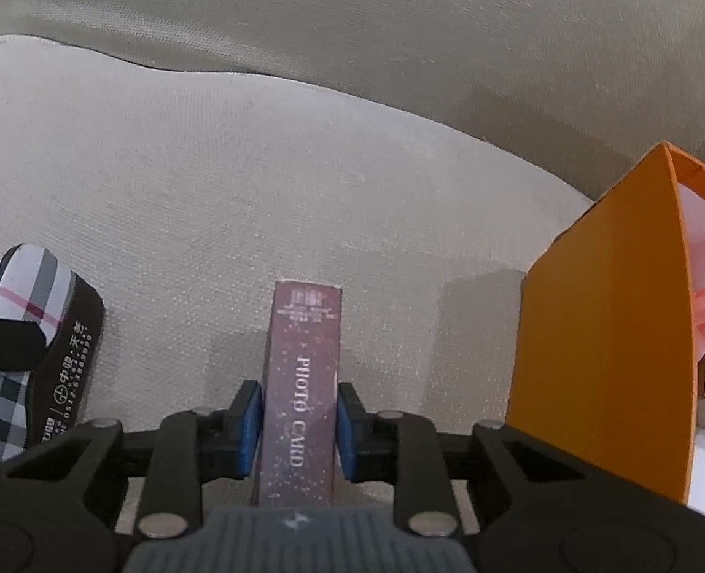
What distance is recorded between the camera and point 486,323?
0.210 metres

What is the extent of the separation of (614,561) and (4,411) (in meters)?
0.178

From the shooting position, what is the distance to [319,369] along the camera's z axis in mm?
124

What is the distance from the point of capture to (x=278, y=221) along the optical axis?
0.697 ft

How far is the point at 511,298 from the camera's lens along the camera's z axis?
0.217 metres

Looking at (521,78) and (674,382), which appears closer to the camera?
(674,382)

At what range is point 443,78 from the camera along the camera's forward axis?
0.853 feet

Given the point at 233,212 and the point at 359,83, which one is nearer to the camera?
the point at 233,212

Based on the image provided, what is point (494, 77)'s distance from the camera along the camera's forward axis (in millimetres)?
251

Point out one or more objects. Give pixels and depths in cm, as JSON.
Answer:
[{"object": "dark purple photo card box", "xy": [303, 385], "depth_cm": 12.2}, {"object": "beige sofa seat cushion", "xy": [185, 177], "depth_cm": 21.3}, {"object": "open orange box", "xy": [608, 336], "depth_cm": 14.6}]

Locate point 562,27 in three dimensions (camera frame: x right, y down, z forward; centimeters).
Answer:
(12.7, -15.0, 21.6)

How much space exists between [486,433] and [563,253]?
0.444 ft

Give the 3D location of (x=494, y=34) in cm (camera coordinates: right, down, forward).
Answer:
(8.6, -14.8, 23.1)

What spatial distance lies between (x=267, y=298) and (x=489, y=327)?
103mm

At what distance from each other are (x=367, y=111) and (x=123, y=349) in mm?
184

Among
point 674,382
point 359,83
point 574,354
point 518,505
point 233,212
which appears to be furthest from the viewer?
point 359,83

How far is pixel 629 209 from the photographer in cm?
15.2

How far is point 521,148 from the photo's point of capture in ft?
0.924
